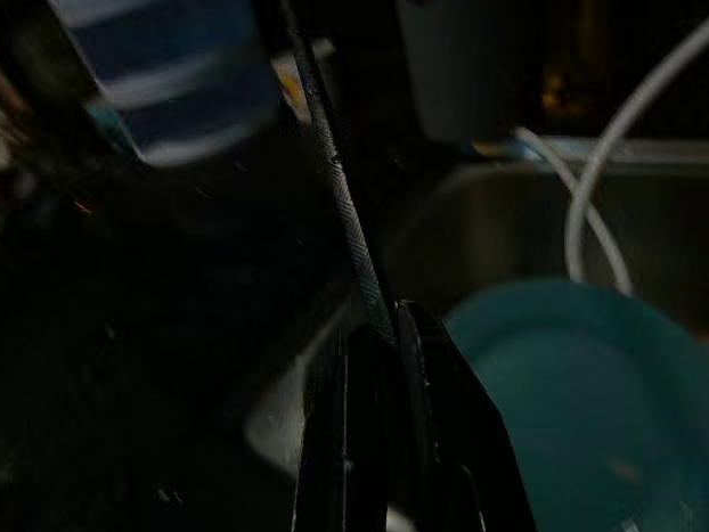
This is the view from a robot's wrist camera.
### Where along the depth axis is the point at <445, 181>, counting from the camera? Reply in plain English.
Roughly 46.0 centimeters from the viewpoint.

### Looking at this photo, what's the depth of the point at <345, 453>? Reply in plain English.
It's about 6.8 centimeters away.

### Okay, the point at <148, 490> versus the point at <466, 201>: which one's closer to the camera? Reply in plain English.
The point at <148, 490>, I think.

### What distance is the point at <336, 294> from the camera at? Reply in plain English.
I'd estimate 38.3 centimeters.

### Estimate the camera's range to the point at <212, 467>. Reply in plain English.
It's roughly 26.8 centimeters from the lens.

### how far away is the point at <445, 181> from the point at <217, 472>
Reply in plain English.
About 32.7 centimeters.

